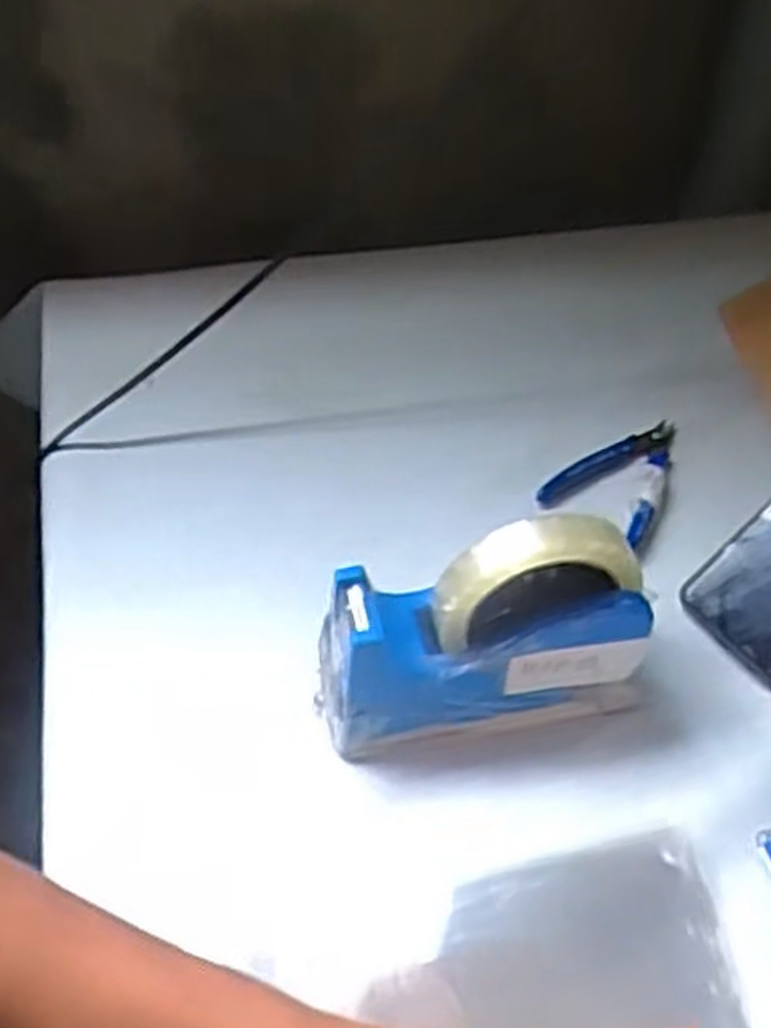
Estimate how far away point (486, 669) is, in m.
0.46
